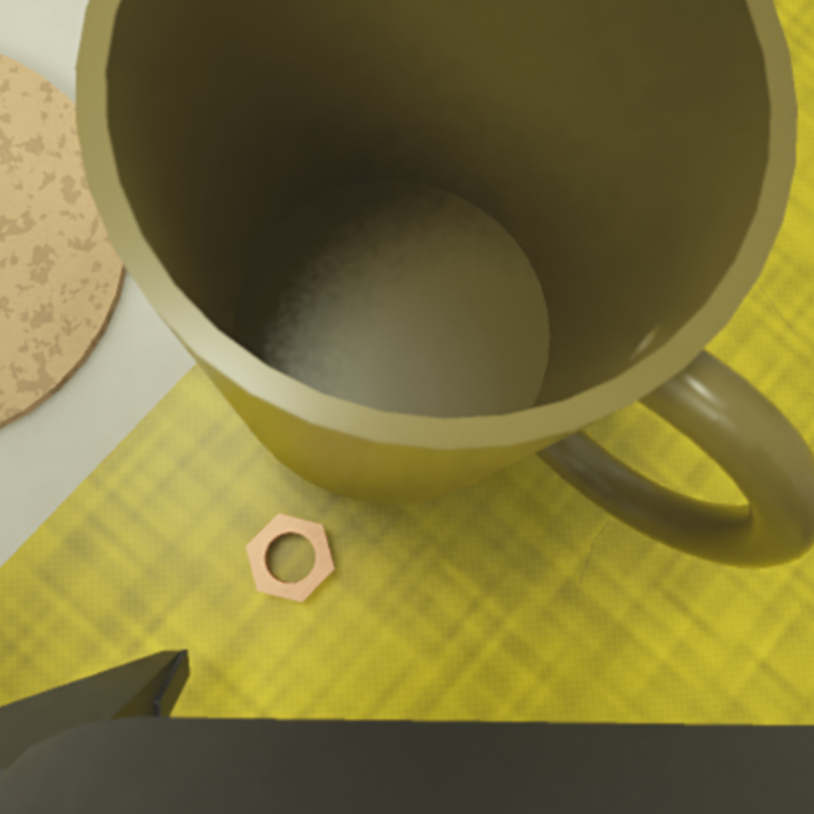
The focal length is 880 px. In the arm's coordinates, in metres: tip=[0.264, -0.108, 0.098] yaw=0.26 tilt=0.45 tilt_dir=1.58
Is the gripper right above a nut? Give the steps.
Nut: pixel (262, 558)
Going straight down, the gripper lands at: (476, 639)
Offset right in the picture ≈ -0.045 m
Offset up in the picture ≈ 0.017 m
Picture right, in the arm's axes = (cos(yaw), sin(yaw)) = (cos(0.26), sin(0.26)) = (0.966, 0.257)
Picture up, in the arm's axes = (-sin(yaw), cos(yaw)) = (-0.257, 0.966)
Move = offset right × picture right + offset up × picture up = -0.045 × (0.966, 0.257) + 0.017 × (-0.257, 0.966) = (-0.048, 0.005) m
Goal = tip + move = (0.264, -0.108) + (-0.048, 0.005) = (0.216, -0.103) m
Length of the move = √((-0.048)² + 0.005²) = 0.048 m
Lined up (within 0.02 m)? 0.048 ≥ 0.02, so no
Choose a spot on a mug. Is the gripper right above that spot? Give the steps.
Mug: pixel (464, 232)
Going straight down, the gripper lands at: (476, 639)
Offset right in the picture ≈ -0.003 m
Offset up in the picture ≈ 0.090 m
Picture right, in the arm's axes = (cos(yaw), sin(yaw)) = (cos(0.26), sin(0.26)) = (0.966, 0.257)
Picture up, in the arm's axes = (-sin(yaw), cos(yaw)) = (-0.257, 0.966)
Move = offset right × picture right + offset up × picture up = -0.003 × (0.966, 0.257) + 0.090 × (-0.257, 0.966) = (-0.026, 0.086) m
Goal = tip + move = (0.264, -0.108) + (-0.026, 0.086) = (0.238, -0.022) m
Length of the move = √((-0.026)² + 0.086²) = 0.090 m
Lined up (within 0.02 m)? 0.090 ≥ 0.02, so no
